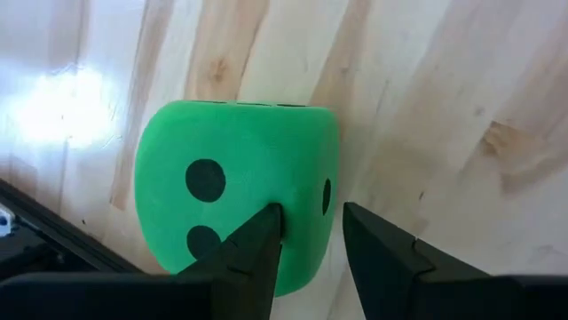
* **gripper tip distance to the green die:** 3.7 cm.
